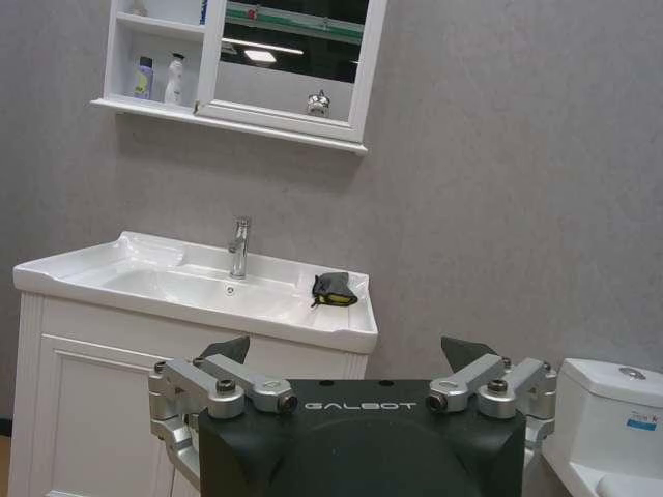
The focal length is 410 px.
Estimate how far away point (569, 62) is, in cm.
116.5
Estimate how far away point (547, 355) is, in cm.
124.5
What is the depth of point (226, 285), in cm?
119.8
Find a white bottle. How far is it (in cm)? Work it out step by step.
Position in the image: (176, 69)
Opposite edges: (172, 102), (176, 53)
Apparent size = sqrt((176 - 172)**2 + (102 - 53)**2) = 49 px
True size ~ 13.9 cm
Distance = focal length * true size / apparent size = 410 * 13.9 / 49 = 116.3 cm
